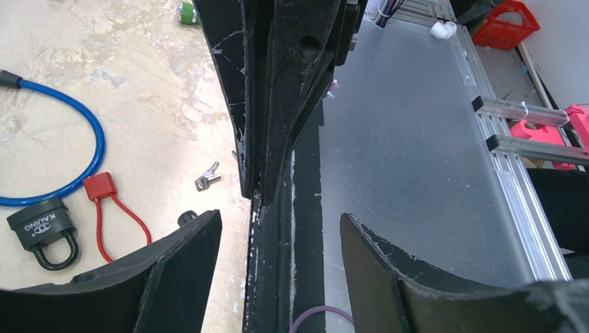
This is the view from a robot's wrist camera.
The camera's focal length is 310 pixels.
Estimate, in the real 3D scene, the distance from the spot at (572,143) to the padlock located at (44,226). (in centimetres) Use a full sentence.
The real-world distance between the spot at (572,143) and the padlock located at (44,226) is approximately 110.0 cm.
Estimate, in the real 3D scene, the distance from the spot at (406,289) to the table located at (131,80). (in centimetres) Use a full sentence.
The real-world distance between the spot at (406,289) and the table located at (131,80) is approximately 59.2 cm.
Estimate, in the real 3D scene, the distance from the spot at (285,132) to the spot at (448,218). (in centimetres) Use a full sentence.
The real-world distance between the spot at (285,132) and the spot at (448,218) is approximately 52.9 cm.
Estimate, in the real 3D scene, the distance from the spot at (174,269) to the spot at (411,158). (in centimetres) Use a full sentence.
The real-world distance between the spot at (174,269) and the spot at (411,158) is approximately 58.1 cm.
